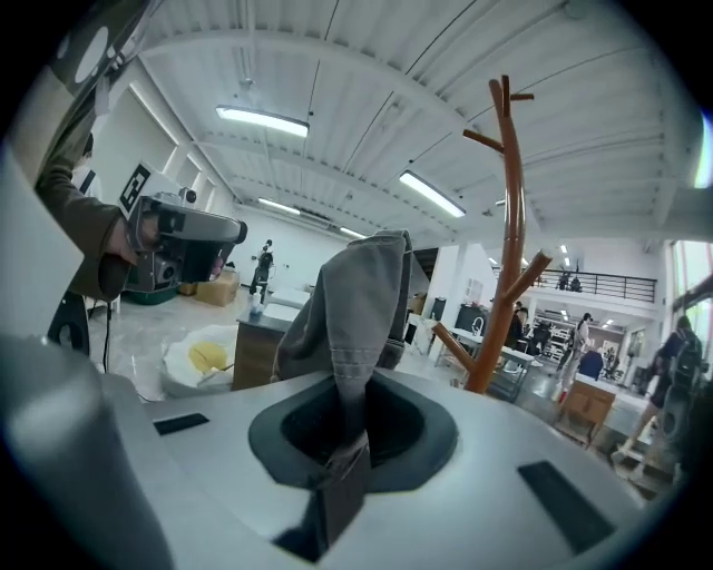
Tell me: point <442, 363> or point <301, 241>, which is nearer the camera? point <442, 363>
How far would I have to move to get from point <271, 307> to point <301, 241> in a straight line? 4.31 m
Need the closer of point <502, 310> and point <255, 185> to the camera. point <502, 310>
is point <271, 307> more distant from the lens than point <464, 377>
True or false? false
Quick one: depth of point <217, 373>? 0.83 m
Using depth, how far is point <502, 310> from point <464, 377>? 2.97 m
